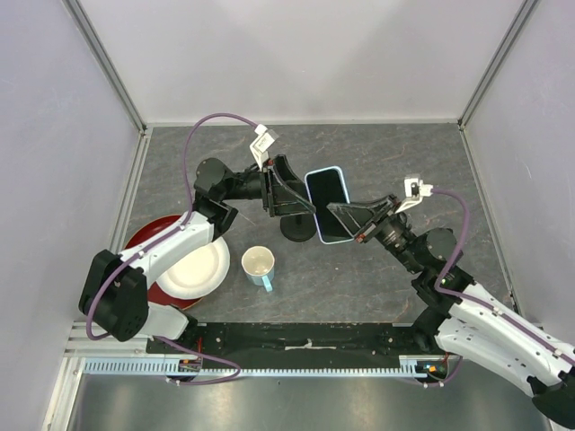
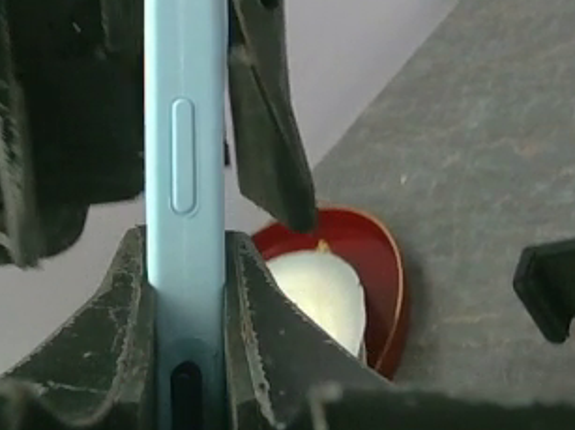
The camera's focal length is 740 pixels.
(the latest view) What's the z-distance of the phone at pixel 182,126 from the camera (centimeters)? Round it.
Roughly 11 cm from the viewpoint.
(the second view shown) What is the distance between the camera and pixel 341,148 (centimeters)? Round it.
Approximately 85 cm.
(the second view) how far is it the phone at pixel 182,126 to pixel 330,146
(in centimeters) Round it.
Roughly 83 cm.
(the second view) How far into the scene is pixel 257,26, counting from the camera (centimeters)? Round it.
Its depth is about 22 cm.
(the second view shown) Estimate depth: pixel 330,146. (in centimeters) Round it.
Somewhere near 94 cm.
